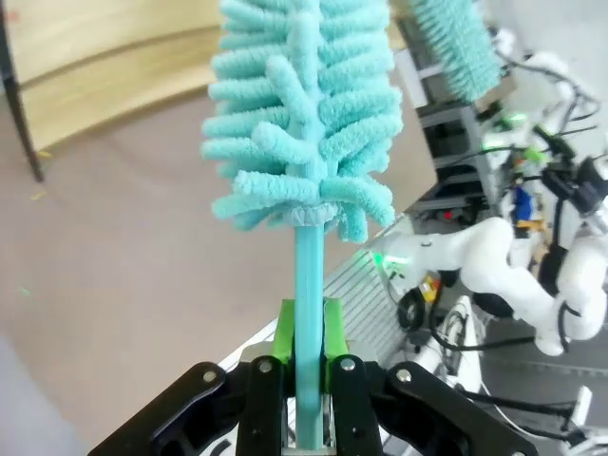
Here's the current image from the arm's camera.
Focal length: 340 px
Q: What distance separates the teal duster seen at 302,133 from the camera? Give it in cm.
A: About 9.9cm.
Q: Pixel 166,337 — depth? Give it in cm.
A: About 54.5cm.
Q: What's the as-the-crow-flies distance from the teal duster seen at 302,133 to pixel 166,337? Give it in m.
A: About 0.548m.
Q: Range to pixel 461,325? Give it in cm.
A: About 126.5cm.
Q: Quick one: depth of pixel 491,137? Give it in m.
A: About 1.761m.
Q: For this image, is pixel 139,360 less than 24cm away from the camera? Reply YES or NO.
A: NO.
